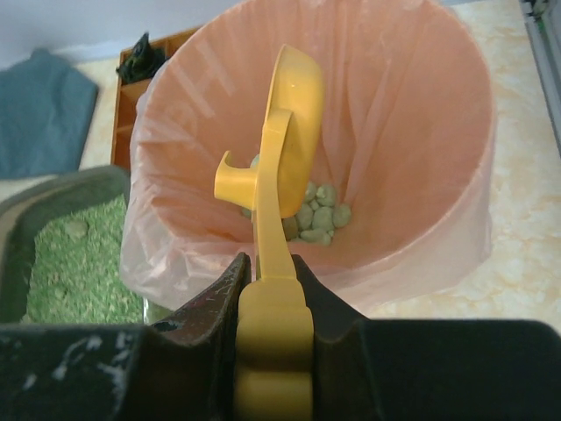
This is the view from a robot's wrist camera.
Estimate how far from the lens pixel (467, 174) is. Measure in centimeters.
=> 18.5
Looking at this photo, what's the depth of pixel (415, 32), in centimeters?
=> 24.3
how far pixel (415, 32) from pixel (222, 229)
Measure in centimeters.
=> 20.5
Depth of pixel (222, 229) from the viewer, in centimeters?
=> 27.8
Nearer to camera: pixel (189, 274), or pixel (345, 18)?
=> pixel (189, 274)
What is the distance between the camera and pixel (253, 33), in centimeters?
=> 28.7
